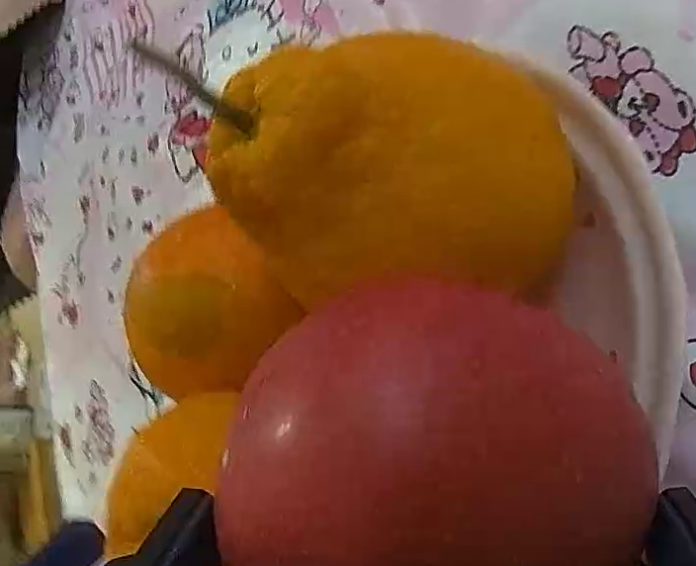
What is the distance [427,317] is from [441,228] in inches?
1.31

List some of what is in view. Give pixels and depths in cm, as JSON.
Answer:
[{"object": "red apple", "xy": [437, 497], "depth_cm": 8.0}]

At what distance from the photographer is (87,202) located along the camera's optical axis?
0.40m

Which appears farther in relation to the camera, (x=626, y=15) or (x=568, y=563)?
(x=626, y=15)

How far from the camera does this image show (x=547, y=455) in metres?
0.08

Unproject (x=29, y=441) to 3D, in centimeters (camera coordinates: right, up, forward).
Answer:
(-87.5, -40.2, 144.8)

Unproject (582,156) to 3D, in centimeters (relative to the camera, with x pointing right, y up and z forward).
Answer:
(5.9, 3.3, 14.5)

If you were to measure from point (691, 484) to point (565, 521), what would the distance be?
0.227 feet

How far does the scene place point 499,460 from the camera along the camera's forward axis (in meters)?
0.08

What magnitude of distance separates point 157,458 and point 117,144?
0.28 metres

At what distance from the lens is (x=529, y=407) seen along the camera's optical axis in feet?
0.28

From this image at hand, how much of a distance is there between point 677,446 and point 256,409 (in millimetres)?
103

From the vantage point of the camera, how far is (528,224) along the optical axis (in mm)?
129

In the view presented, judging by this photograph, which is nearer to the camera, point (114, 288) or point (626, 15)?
point (626, 15)

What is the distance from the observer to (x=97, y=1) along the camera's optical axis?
45.3 cm

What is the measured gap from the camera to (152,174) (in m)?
0.34

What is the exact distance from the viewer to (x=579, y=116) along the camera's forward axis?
144mm
